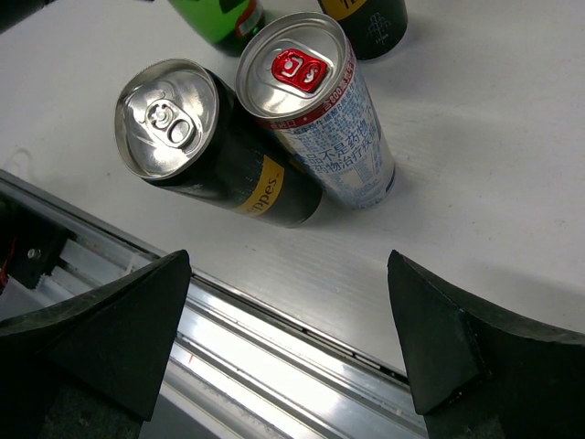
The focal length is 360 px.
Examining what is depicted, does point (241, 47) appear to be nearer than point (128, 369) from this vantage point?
No

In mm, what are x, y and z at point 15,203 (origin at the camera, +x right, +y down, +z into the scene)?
(-328, -16, 411)

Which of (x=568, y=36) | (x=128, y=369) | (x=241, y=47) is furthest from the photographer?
(x=241, y=47)

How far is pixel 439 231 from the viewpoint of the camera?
23.4 centimetres

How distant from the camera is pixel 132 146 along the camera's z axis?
15.4cm

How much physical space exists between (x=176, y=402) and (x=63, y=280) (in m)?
0.184

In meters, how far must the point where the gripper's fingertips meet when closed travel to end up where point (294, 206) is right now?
0.087

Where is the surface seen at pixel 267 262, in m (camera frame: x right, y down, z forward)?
(-0.025, 0.034, 0.277)

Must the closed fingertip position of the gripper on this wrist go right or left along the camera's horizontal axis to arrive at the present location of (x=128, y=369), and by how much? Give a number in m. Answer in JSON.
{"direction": "left", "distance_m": 0.042}

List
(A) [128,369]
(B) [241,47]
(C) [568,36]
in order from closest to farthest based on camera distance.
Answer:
1. (A) [128,369]
2. (C) [568,36]
3. (B) [241,47]

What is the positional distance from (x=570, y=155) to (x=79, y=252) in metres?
0.420

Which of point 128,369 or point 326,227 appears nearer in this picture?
point 128,369

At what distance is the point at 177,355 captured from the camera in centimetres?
28.6

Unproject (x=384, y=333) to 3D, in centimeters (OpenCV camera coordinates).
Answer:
(5.4, 7.5, 23.1)

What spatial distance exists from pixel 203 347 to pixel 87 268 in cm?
16.0

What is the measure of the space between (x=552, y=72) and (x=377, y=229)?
15.2 centimetres

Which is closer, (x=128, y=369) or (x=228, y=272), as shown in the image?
(x=128, y=369)

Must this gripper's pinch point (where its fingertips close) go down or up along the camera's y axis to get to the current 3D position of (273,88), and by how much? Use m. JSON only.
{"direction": "up", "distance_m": 0.072}

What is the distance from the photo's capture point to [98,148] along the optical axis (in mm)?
394

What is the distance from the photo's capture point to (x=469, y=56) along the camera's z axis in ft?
0.844

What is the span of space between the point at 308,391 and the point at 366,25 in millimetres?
254

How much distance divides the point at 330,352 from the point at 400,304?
0.425 feet

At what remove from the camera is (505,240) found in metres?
0.218

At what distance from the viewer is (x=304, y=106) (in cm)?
14.2

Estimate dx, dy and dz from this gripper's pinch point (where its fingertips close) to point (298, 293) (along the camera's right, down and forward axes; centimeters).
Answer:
(0.4, 3.6, 11.2)

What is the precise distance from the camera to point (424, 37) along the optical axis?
275 millimetres

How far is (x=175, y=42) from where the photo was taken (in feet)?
1.282
